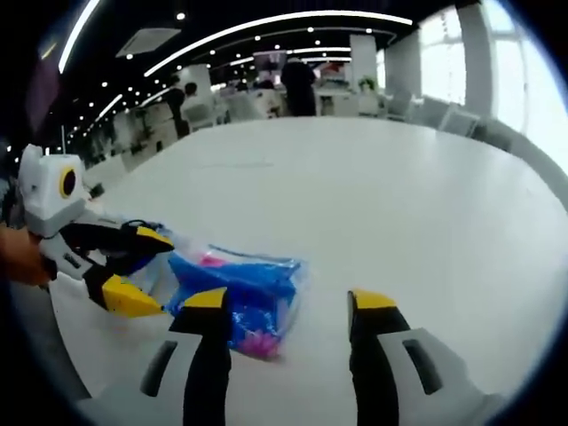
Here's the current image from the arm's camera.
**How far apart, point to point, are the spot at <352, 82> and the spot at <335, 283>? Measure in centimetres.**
Approximately 583.9 cm.

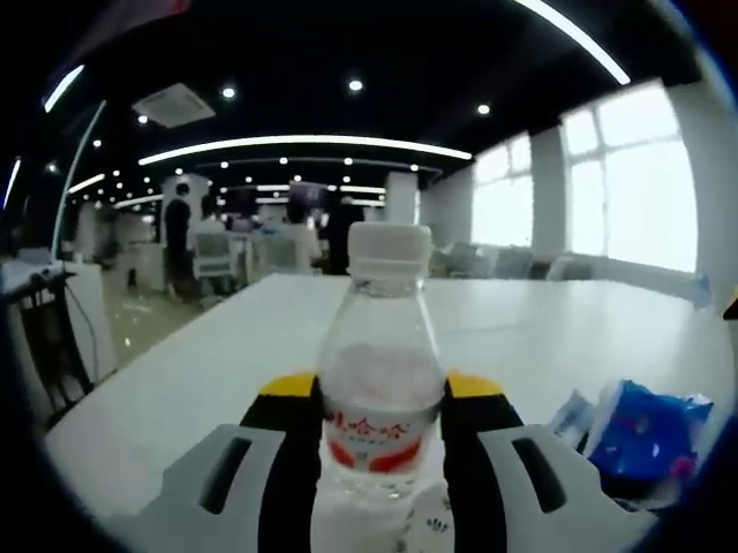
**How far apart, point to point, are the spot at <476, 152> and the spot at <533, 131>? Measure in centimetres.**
Approximately 173.9 cm.

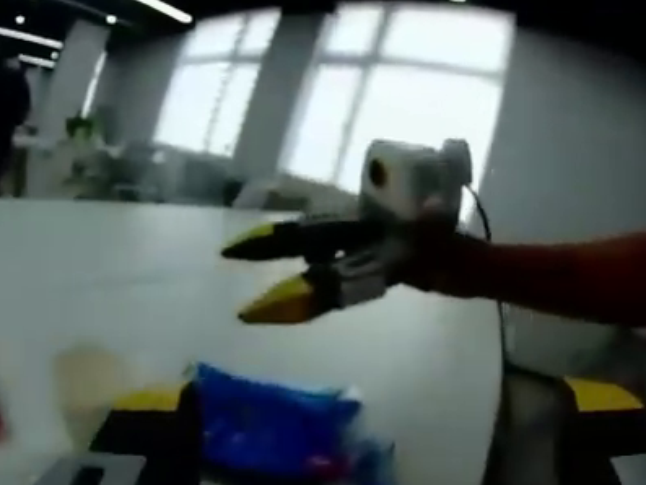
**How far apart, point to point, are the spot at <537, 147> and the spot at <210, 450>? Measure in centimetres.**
Approximately 248.8 cm.

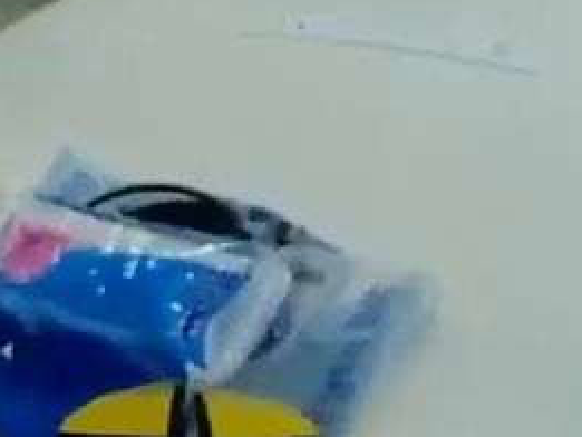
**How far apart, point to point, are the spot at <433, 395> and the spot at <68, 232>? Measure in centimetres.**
Approximately 16.4 cm.

